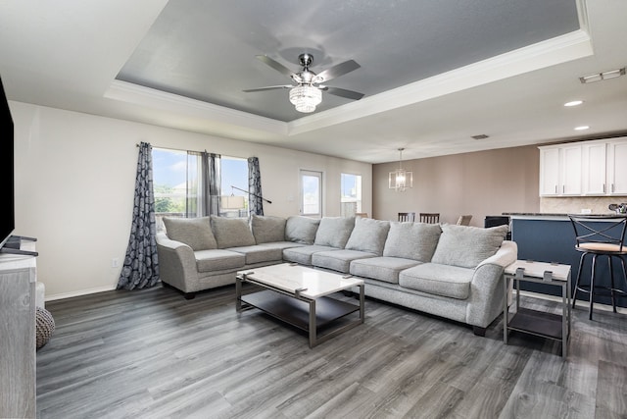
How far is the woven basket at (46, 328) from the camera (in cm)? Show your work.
Endpoints: (40, 307), (40, 349)
Actual size: about 35.4 cm
Size in pixels = 349 - 307 = 42 px
Focal length: about 290 px
Distance = focal length * actual size / size in pixels = 290 * 35.4 / 42 = 244.4 cm
